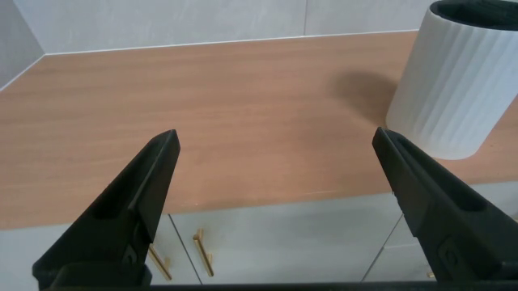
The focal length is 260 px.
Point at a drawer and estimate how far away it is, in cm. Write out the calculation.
Position in the image: (312, 242)
Endpoints: (189, 255), (387, 235)
Apparent size = sqrt((387 - 189)^2 + (255 - 235)^2) = 199 px
True size: about 40.3 cm
Distance = focal length * true size / apparent size = 260 * 40.3 / 199 = 52.7 cm
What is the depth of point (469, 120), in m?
0.37
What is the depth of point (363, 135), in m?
0.47
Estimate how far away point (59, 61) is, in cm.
73.1
